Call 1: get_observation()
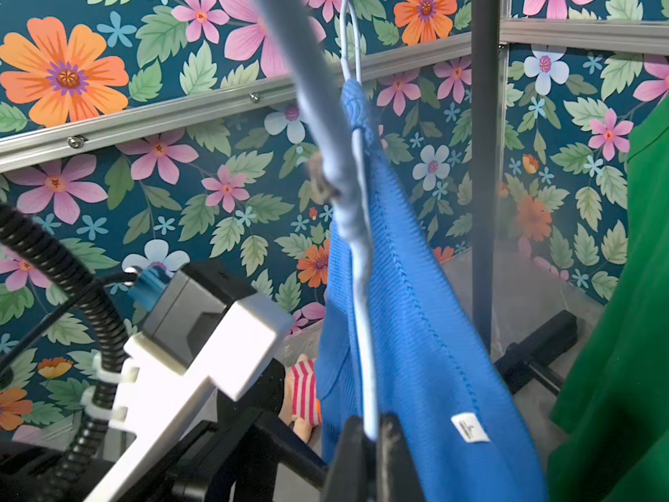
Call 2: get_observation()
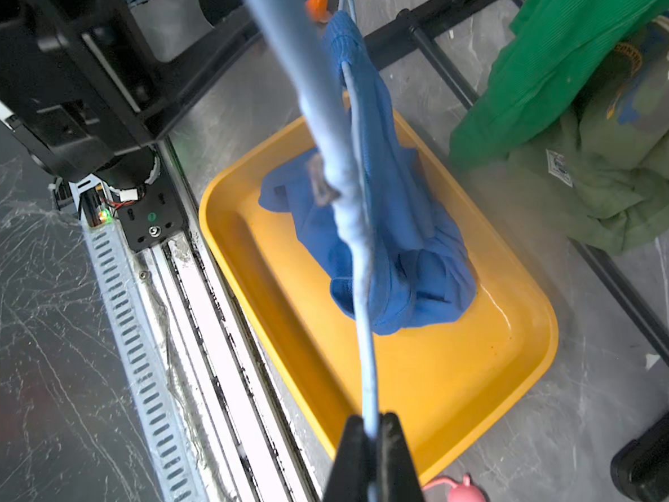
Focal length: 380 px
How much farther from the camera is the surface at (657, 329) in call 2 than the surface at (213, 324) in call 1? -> 253 mm
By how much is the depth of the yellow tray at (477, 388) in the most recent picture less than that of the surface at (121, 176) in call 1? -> 121 mm
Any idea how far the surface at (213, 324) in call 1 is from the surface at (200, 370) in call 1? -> 16 mm
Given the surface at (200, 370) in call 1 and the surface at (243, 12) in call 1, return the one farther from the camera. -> the surface at (243, 12) in call 1
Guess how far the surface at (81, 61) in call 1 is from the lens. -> 449 mm
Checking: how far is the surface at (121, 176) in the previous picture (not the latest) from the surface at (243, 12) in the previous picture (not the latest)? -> 261 mm
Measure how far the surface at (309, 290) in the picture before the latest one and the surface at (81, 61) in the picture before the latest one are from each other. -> 477 mm
